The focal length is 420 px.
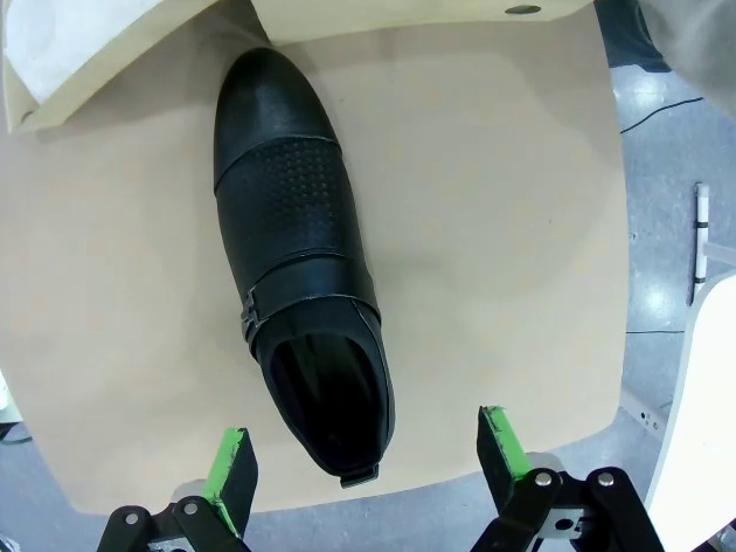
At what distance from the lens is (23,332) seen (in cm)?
29.1

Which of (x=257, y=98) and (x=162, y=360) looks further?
(x=162, y=360)

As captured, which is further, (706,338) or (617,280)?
(706,338)

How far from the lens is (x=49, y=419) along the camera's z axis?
1.027 feet

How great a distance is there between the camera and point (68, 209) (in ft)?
0.893

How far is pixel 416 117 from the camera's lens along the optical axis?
0.281m

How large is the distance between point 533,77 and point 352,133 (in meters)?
0.144

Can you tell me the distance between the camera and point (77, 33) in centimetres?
19.6

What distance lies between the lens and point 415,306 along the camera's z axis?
315 millimetres

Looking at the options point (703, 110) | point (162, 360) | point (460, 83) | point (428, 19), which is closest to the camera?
point (428, 19)

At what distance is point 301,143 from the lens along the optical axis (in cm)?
23.5

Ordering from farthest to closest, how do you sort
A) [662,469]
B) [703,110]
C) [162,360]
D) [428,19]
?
[703,110] → [662,469] → [162,360] → [428,19]

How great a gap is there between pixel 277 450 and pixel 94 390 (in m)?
0.173

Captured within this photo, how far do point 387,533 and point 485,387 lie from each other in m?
1.470

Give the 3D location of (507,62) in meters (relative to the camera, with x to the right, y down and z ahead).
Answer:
(0.103, -0.158, 0.275)

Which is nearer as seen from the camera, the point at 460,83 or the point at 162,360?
the point at 460,83

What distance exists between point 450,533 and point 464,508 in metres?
0.154

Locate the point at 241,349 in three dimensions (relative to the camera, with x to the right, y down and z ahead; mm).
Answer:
(-97, 55, 311)

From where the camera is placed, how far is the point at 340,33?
0.257 metres

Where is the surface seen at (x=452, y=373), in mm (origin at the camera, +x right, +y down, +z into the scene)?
(68, 79, 333)

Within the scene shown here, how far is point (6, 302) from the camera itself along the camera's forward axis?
283mm

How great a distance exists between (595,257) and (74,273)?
42.7cm

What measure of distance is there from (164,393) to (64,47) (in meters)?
0.276
